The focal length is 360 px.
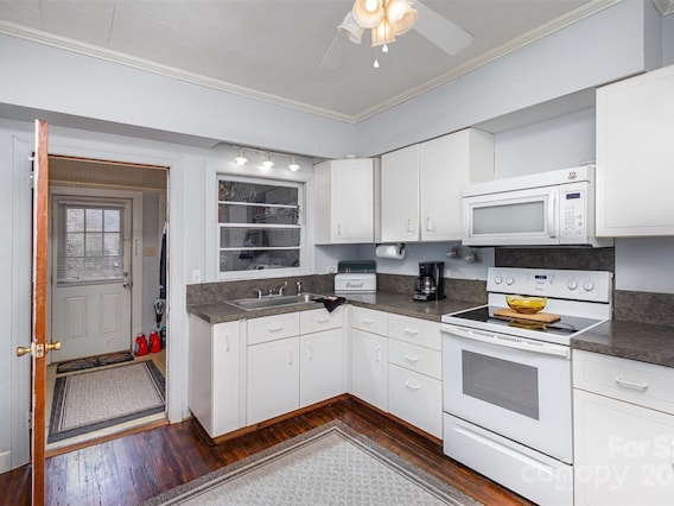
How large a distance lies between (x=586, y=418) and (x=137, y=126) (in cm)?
304

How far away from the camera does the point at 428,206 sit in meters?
2.79

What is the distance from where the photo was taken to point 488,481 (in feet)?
6.61

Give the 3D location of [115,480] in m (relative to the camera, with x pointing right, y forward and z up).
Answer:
(-1.28, 2.15, -1.32)

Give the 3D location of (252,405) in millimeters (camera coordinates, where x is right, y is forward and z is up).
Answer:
(-609, 2645, -1102)

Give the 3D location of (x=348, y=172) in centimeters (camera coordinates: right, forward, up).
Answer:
(11, 337, 75)

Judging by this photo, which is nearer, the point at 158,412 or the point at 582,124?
the point at 582,124

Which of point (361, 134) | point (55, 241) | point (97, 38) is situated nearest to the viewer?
point (97, 38)

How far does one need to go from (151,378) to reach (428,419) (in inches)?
110

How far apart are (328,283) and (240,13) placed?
2.42 m

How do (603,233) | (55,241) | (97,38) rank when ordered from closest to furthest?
(603,233), (97,38), (55,241)

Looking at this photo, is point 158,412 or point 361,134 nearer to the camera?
point 158,412

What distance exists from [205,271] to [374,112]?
203 cm

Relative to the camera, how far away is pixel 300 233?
363 centimetres

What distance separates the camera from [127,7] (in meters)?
1.89

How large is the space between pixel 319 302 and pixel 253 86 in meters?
1.78

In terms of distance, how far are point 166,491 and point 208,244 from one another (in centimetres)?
170

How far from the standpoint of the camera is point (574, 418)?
5.49 feet

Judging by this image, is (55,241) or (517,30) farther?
(55,241)

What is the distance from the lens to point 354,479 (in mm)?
2101

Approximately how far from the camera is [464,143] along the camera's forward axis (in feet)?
8.27

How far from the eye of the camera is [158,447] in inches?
98.3

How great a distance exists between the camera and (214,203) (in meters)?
3.05
